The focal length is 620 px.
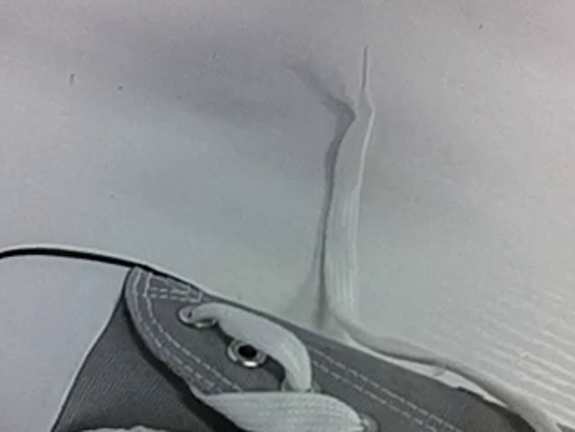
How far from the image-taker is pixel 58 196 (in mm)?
224

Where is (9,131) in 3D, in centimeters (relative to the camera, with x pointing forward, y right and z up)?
(24.1, -11.6, 3.8)

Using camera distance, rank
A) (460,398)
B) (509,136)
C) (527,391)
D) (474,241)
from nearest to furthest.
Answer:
(460,398)
(527,391)
(474,241)
(509,136)

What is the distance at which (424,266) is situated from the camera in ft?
0.711

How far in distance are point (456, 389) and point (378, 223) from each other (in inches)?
3.60

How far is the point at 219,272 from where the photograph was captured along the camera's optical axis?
211mm

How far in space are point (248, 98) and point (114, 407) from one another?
0.151 meters

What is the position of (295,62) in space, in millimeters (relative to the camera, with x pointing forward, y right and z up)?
(267, 3, 68)

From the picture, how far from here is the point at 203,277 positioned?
0.209 metres

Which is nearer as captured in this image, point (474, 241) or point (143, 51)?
point (474, 241)

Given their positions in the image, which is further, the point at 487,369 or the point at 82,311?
the point at 487,369

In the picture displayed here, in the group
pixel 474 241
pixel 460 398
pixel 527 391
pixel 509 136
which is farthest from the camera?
pixel 509 136

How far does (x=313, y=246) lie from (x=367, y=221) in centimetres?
2.3

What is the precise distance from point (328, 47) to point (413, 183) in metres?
0.080

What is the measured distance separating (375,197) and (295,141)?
39 mm

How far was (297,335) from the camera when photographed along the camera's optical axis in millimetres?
153

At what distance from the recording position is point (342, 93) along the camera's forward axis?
25.9 cm

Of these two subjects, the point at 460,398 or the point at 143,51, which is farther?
the point at 143,51

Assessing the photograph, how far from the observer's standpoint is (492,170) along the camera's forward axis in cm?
24.2

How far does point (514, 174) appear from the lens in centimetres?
24.2

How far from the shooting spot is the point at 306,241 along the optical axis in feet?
0.719

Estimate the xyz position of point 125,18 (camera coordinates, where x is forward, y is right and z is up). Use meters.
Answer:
(0.279, -0.077, 0.095)

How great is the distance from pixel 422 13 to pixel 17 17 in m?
0.201
